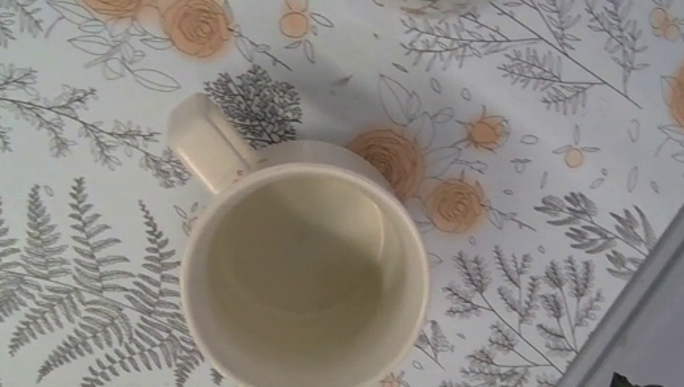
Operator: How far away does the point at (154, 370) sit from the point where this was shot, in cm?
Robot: 27.6 cm
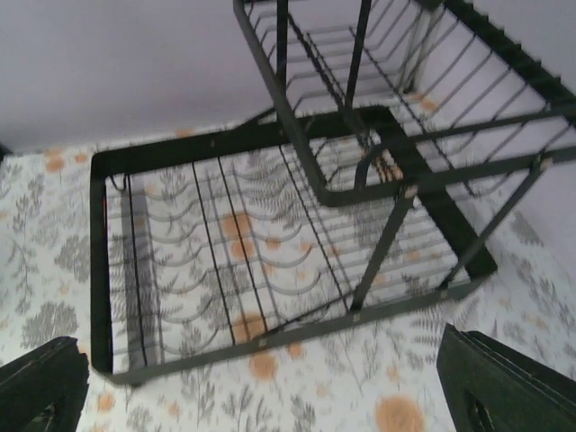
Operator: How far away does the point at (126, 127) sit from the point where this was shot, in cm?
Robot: 65.4 cm
